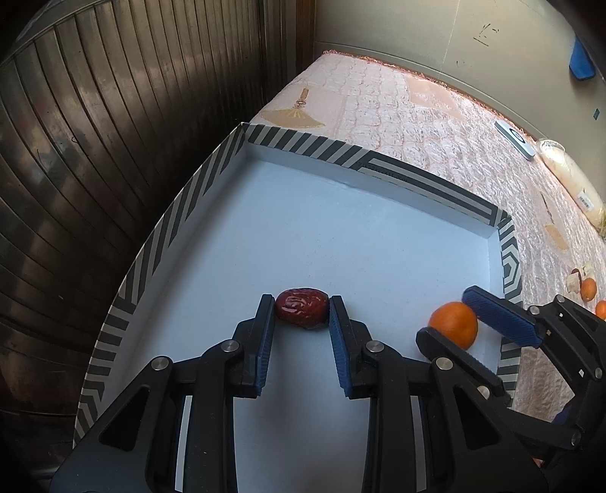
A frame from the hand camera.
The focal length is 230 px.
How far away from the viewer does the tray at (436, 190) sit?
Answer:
Approximately 0.142 m.
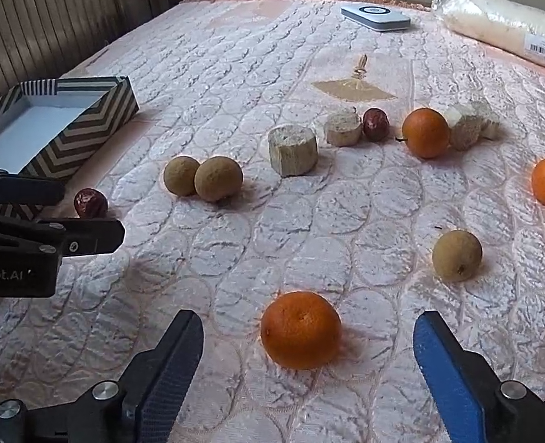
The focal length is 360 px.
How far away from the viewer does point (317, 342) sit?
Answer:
Approximately 0.128 m.
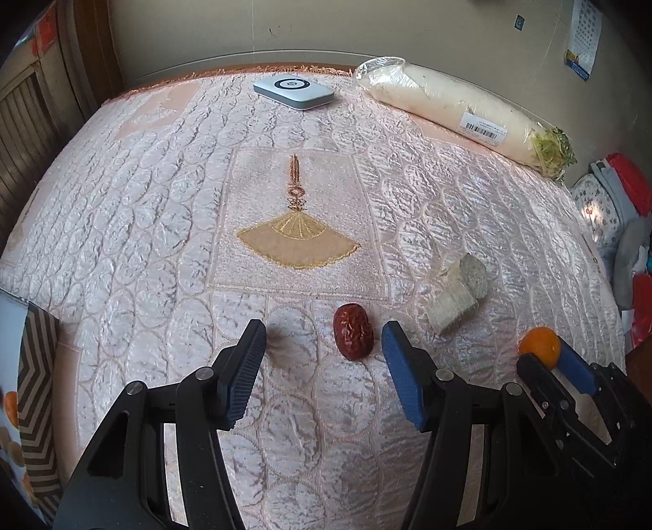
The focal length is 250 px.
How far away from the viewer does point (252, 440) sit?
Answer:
Approximately 0.098 m.
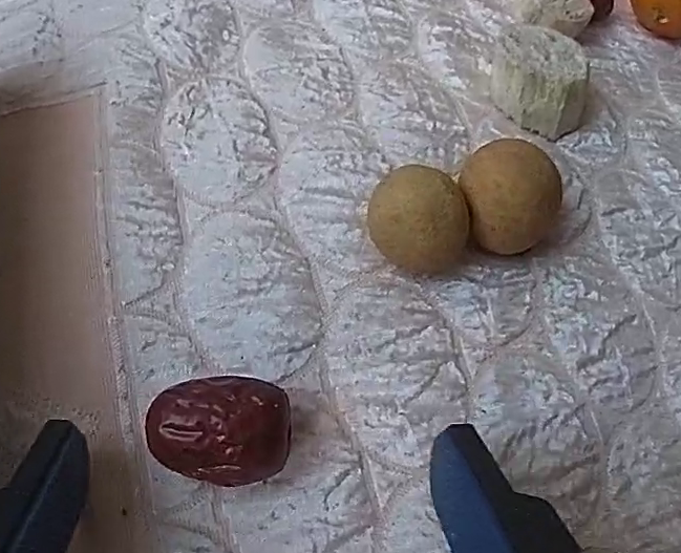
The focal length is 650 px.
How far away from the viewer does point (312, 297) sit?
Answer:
Approximately 0.147 m.
